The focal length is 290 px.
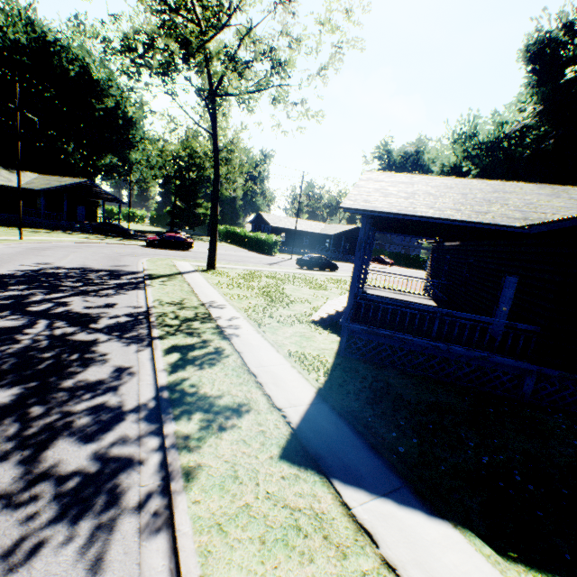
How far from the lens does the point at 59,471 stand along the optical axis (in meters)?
3.90

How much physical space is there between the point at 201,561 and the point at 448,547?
292 cm

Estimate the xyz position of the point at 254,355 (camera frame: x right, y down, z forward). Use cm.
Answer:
(-94, 188, 805)

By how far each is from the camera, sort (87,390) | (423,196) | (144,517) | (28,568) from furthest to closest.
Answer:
(423,196) > (87,390) > (144,517) > (28,568)

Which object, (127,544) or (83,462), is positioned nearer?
(127,544)

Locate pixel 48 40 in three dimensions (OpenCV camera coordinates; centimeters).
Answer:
(-3456, -3573, 4150)

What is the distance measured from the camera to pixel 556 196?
9.36m

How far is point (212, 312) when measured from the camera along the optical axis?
1139 centimetres

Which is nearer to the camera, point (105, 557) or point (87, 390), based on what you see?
point (105, 557)

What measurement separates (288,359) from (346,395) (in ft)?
6.37

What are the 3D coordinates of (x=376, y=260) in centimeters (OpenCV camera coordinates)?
(1816, -587, 5959)

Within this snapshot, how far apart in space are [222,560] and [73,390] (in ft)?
14.5

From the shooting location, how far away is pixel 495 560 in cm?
344

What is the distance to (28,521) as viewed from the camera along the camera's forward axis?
3240 millimetres

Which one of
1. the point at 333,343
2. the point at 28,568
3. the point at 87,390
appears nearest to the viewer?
the point at 28,568

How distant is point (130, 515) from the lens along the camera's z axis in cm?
347

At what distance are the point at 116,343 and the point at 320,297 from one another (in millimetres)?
12092

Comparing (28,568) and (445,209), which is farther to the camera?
(445,209)

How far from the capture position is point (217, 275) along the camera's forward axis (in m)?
20.0

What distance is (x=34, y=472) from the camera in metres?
3.82

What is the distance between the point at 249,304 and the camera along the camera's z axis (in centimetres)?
1377

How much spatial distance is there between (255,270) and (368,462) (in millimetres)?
21101

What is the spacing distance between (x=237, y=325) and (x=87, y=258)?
604 inches
